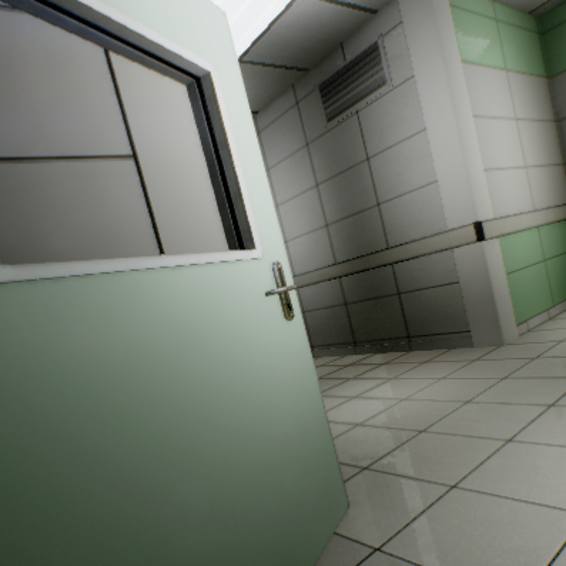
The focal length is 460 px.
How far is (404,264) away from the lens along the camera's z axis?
4.87 m

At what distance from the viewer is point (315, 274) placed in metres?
5.87

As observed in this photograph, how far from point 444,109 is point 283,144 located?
2249 millimetres

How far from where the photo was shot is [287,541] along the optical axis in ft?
4.49

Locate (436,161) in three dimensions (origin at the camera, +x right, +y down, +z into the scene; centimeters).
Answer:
(142, -109, 439)

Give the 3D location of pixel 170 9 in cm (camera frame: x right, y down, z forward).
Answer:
(-35, -84, 153)

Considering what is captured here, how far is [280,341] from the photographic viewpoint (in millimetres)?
1637

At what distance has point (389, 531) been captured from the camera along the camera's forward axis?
64.0 inches

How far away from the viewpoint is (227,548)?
3.68ft

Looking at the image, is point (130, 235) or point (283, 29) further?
point (283, 29)

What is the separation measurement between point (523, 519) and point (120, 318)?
4.89 ft

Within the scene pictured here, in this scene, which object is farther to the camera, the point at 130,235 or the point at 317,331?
the point at 317,331

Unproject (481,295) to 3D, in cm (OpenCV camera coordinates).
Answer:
(183, 14, 424)

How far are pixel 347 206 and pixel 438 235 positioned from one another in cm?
123

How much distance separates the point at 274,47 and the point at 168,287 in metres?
4.23

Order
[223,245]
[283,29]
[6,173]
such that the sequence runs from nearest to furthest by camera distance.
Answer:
[6,173], [223,245], [283,29]

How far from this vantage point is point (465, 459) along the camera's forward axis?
2059 mm

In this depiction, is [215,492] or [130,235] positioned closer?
[215,492]

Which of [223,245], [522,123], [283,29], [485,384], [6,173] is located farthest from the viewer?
[522,123]

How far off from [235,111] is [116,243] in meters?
0.65

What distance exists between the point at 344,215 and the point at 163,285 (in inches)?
174

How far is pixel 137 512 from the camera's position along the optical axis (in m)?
0.92

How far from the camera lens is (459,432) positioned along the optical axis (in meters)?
2.39
